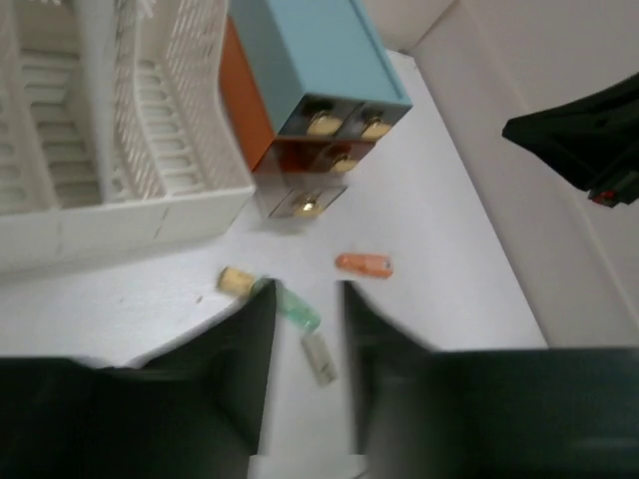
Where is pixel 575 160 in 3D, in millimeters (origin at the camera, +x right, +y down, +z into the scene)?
(191, -64, 291)

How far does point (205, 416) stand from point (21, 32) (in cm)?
48.0

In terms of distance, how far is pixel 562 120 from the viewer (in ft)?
0.936

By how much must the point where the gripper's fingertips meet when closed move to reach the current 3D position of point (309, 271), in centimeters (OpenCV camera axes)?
(-1.0, 1.6, 32.4)

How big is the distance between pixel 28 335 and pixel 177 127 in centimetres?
26.6

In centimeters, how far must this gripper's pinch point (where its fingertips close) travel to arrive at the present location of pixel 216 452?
7.1

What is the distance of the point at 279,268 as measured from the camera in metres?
0.453

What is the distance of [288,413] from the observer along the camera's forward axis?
15.25 inches

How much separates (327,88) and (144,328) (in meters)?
0.294

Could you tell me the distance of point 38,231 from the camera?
0.277 m

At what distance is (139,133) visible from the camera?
353 mm

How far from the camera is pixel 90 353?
32.1 centimetres

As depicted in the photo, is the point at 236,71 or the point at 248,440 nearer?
the point at 248,440

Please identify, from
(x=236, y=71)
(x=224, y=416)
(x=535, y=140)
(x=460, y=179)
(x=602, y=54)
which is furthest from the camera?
(x=460, y=179)

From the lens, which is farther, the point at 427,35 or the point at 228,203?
the point at 427,35

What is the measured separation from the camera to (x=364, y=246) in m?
0.542

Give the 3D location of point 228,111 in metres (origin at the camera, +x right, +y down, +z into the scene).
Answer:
(-0.122, -0.174, 0.507)

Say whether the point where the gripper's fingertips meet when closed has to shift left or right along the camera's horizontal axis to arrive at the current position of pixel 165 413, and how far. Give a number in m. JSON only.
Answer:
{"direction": "left", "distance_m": 0.019}

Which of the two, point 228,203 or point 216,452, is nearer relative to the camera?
point 216,452

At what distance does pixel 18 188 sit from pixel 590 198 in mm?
475

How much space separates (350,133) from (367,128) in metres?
0.024

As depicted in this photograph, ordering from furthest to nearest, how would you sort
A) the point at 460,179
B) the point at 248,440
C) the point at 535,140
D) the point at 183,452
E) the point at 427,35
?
the point at 427,35
the point at 460,179
the point at 535,140
the point at 248,440
the point at 183,452

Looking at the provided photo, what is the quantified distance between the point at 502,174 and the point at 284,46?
1.651 feet

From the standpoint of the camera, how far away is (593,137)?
267 millimetres

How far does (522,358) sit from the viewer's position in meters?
0.035

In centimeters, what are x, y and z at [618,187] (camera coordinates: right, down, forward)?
(20.7, -4.1, 27.0)

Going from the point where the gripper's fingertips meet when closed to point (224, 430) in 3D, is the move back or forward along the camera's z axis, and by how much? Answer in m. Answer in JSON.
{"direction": "back", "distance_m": 0.054}
